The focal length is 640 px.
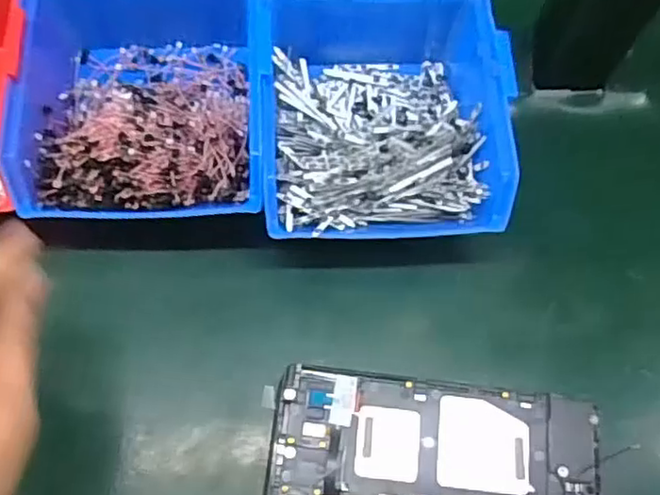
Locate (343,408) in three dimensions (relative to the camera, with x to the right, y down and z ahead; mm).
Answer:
(6, 76, 297)

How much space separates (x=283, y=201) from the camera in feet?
1.097

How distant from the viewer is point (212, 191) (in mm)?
333

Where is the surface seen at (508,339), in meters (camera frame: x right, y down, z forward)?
(0.098, 0.051, 0.351)

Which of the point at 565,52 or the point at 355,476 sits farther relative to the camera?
the point at 565,52

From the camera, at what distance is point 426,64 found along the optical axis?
15.94 inches

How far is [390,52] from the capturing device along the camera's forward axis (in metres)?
0.405

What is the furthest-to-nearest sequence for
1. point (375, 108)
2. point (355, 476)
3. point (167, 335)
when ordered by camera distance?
1. point (375, 108)
2. point (167, 335)
3. point (355, 476)

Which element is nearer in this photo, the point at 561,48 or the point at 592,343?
the point at 592,343

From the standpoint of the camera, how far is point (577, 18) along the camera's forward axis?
37.7 cm

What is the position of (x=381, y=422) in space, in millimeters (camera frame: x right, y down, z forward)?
(24, 83, 298)

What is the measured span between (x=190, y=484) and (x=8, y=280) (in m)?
0.132

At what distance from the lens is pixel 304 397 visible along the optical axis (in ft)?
0.977

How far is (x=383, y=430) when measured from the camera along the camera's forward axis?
0.297 m

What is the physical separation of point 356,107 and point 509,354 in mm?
166

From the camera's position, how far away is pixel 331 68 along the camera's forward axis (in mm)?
397

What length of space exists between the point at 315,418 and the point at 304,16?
230 millimetres

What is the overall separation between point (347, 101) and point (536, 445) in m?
0.217

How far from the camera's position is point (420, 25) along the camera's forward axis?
1.325ft

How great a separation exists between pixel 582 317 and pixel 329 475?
17.3 cm

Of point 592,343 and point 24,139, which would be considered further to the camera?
point 592,343

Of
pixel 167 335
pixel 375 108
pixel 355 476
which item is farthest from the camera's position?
pixel 375 108

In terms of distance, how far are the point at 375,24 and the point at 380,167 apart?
0.104 meters
